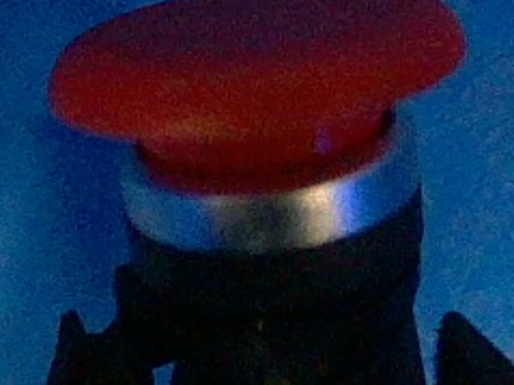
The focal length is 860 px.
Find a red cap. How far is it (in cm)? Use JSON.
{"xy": [259, 82], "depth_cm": 7.6}
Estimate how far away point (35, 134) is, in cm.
15.6
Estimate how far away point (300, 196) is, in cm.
7.7
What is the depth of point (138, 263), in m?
0.087
